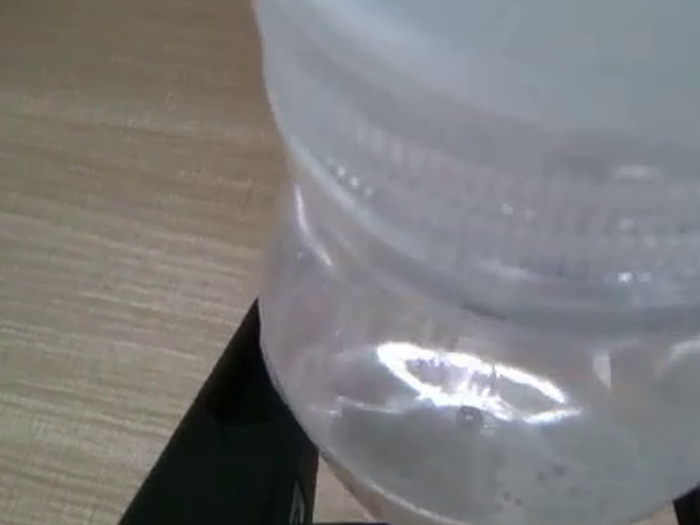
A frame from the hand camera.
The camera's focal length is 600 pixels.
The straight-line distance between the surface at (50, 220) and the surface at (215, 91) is 91 millimetres.
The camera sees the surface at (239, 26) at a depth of 301 millimetres.
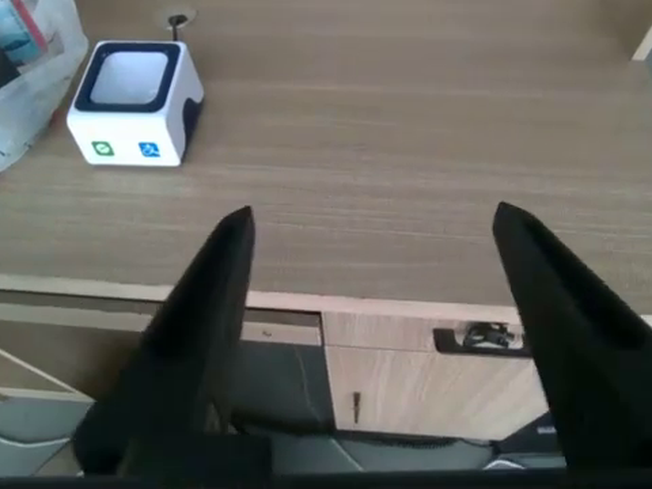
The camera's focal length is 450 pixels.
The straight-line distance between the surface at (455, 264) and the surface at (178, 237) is 238 millimetres.
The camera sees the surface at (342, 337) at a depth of 490 millimetres.
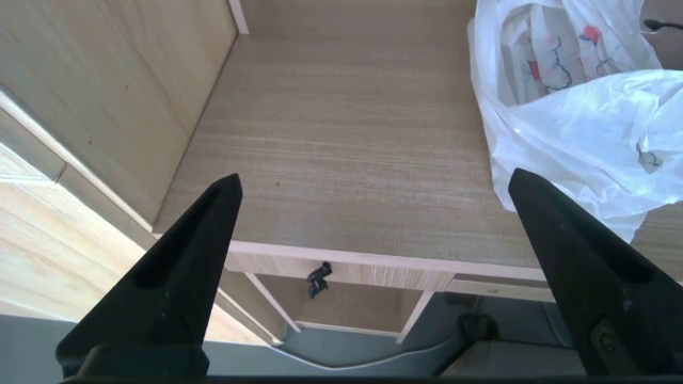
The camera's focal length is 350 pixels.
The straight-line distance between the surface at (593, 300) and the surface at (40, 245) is 467 millimetres.
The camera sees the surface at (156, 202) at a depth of 344 millimetres.
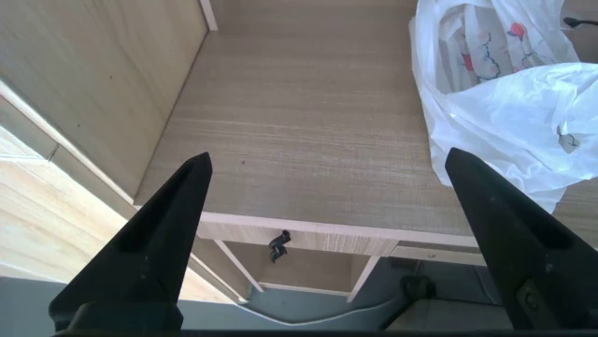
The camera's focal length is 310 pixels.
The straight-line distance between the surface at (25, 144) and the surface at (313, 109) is 292 millimetres.
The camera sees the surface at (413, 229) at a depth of 311 millimetres.
